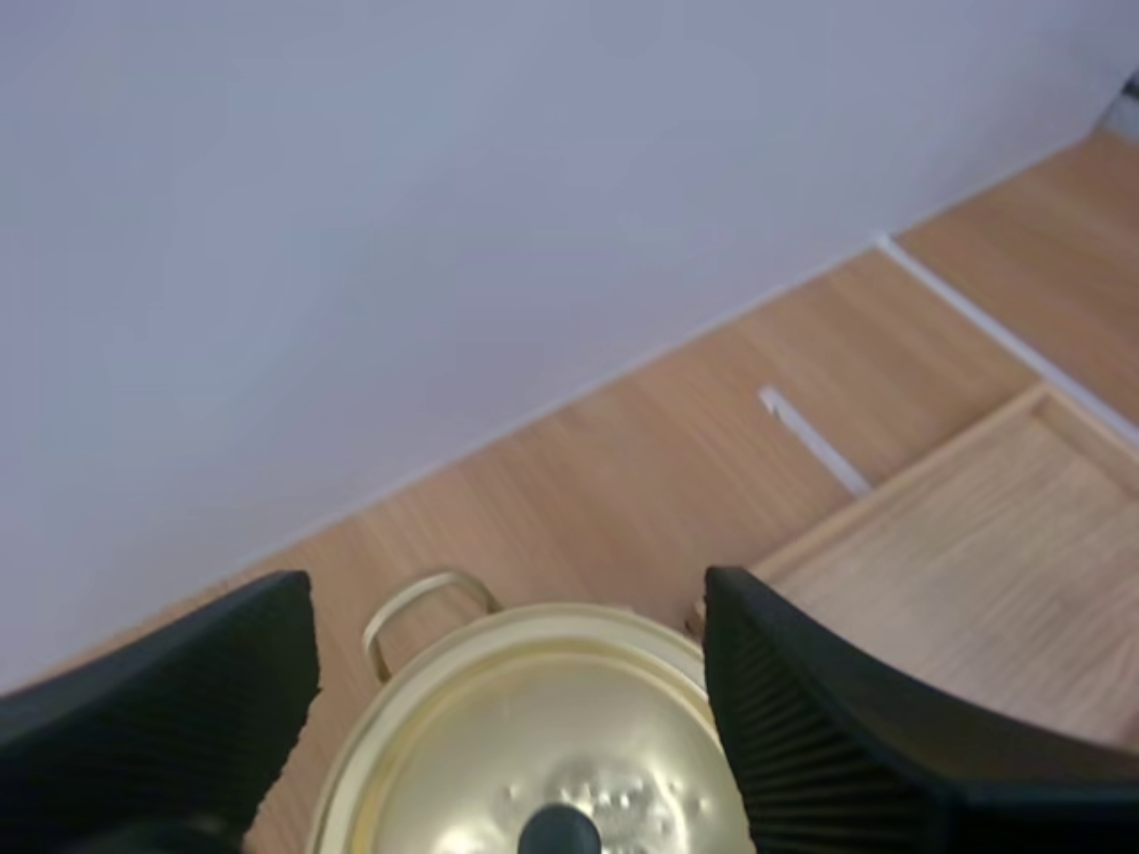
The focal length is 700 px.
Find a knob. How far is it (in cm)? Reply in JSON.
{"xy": [556, 829], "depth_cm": 21.1}
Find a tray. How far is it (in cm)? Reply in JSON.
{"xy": [961, 570], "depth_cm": 35.6}
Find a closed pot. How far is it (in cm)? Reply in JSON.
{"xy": [465, 749], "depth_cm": 25.3}
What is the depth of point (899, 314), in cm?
46.7
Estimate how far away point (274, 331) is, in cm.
26.1
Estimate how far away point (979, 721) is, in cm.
6.5
